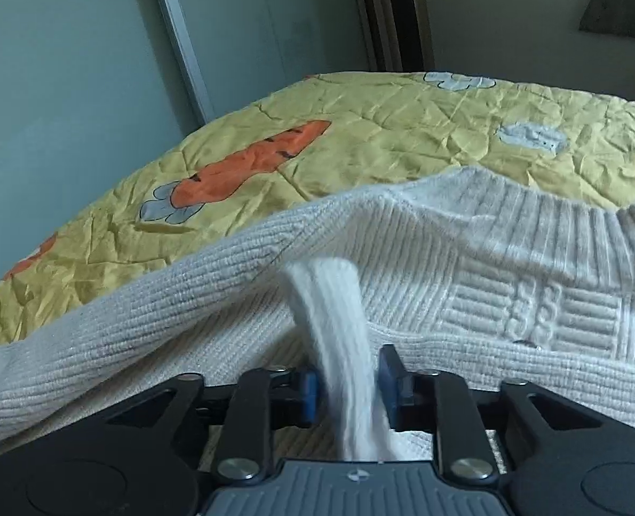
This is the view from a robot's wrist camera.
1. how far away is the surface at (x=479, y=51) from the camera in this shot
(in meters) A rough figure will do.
1.06 m
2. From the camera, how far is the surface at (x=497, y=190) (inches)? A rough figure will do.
9 in
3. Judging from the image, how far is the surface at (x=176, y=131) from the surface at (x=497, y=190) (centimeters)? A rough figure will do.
86 cm
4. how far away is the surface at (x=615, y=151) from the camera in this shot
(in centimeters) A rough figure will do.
29 cm
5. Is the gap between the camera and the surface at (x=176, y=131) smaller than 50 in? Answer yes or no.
Yes
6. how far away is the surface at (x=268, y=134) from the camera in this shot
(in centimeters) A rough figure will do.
48 cm
